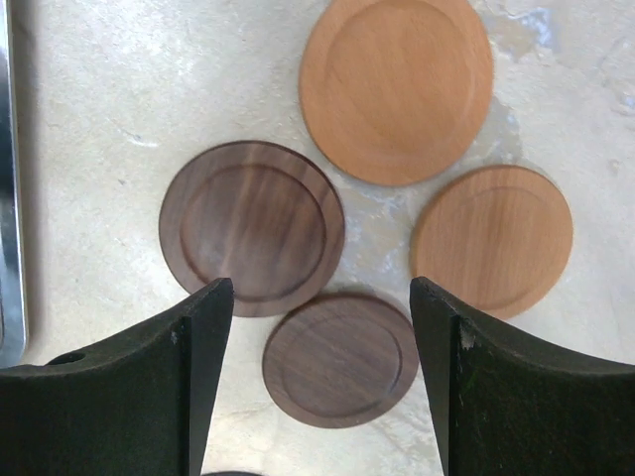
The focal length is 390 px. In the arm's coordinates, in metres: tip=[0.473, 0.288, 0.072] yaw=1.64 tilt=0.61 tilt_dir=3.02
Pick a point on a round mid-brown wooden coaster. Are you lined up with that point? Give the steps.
Round mid-brown wooden coaster: at (252, 215)
Spot straight below the gripper: (309, 246)
Error right in the picture ≈ -0.028 m
Error up in the picture ≈ 0.016 m
Picture right, in the arm's axes = (cos(yaw), sin(yaw)) = (cos(1.64), sin(1.64)) = (-0.069, 0.998)
Picture up, in the arm's axes = (-sin(yaw), cos(yaw)) = (-0.998, -0.069)
Move = error right × picture right + error up × picture up = -0.028 × (-0.069, 0.998) + 0.016 × (-0.998, -0.069) = (-0.014, -0.029) m
Target = tip + move = (0.473, 0.288) + (-0.014, -0.029) = (0.459, 0.259) m
Length of the move = √((-0.014)² + (-0.029)²) = 0.032 m
Lined up (within 0.02 m)? 0.032 ≥ 0.02, so no
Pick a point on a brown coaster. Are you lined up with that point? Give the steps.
Brown coaster: at (340, 361)
Spot straight below the gripper: (309, 246)
Error right in the picture ≈ 0.016 m
Error up in the picture ≈ -0.070 m
Picture right, in the arm's axes = (cos(yaw), sin(yaw)) = (cos(1.64), sin(1.64)) = (-0.069, 0.998)
Picture up, in the arm's axes = (-sin(yaw), cos(yaw)) = (-0.998, -0.069)
Move = error right × picture right + error up × picture up = 0.016 × (-0.069, 0.998) + (-0.070) × (-0.998, -0.069) = (0.069, 0.021) m
Target = tip + move = (0.473, 0.288) + (0.069, 0.021) = (0.542, 0.309) m
Length of the move = √(0.069² + 0.021²) = 0.072 m
Lined up (within 0.02 m)? 0.072 ≥ 0.02, so no
